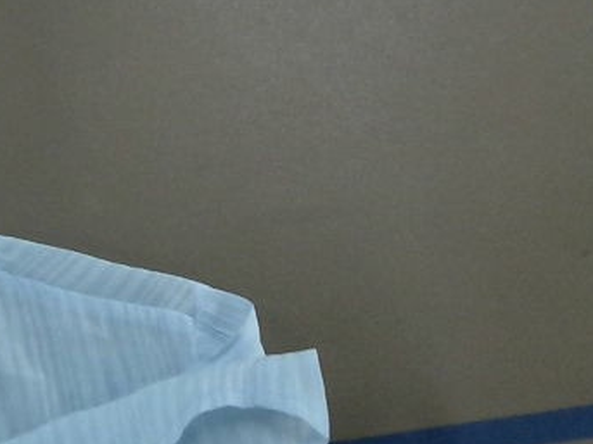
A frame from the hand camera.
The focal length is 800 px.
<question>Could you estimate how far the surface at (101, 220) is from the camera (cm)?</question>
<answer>26.2 cm</answer>
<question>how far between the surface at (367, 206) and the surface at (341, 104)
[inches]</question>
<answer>1.5 in</answer>
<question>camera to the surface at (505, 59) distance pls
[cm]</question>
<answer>28.5 cm</answer>
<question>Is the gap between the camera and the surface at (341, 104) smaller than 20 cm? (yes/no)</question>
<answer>no</answer>
